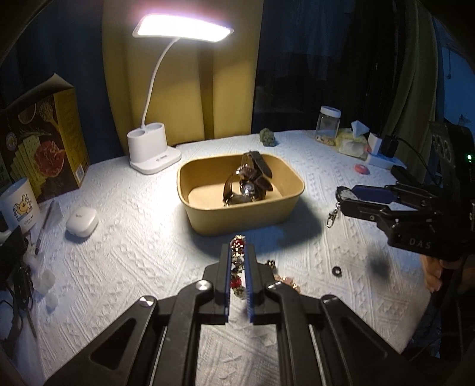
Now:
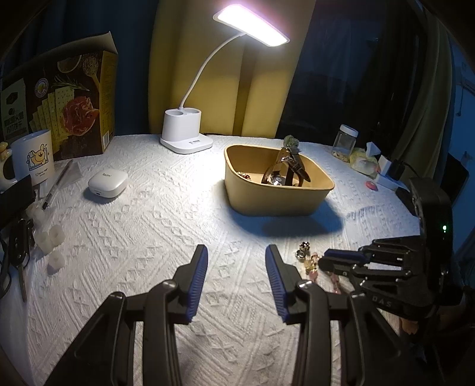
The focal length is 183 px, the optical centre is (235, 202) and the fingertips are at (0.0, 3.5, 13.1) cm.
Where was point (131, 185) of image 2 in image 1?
[102, 219]
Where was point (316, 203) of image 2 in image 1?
[286, 211]
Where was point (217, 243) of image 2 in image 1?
[176, 272]
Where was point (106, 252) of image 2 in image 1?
[86, 289]
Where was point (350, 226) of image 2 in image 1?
[332, 227]
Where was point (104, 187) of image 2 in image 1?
[78, 228]
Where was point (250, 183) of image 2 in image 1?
[198, 210]
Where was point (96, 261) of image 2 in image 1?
[80, 298]
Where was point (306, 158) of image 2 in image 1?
[275, 158]
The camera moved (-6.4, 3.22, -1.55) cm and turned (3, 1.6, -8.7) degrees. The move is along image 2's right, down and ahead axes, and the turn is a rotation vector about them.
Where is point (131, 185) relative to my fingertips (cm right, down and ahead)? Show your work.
Same point in image 1: (102, 219)
Lens distortion: too large to triangulate
Depth: about 24.2 cm
Right of the camera: about -15.7 cm
Down from the camera: about -2.7 cm
From the fingertips = (right, down, depth) - fingertips = (-15.7, -2.7, 24.2) - (0.0, 3.5, 13.1) = (-15.7, -6.2, 11.1) cm
Would closing now pinch that exact spot? no
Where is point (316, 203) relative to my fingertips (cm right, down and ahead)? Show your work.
Same point in image 1: (286, 211)
Lens distortion: too large to triangulate
Depth: about 25.1 cm
Right of the camera: about 12.0 cm
Down from the camera: about 0.2 cm
From the fingertips = (right, down, depth) - fingertips = (12.0, 0.2, 25.1) - (0.0, 3.5, 13.1) = (12.0, -3.3, 12.0) cm
Would closing now pinch that exact spot? no
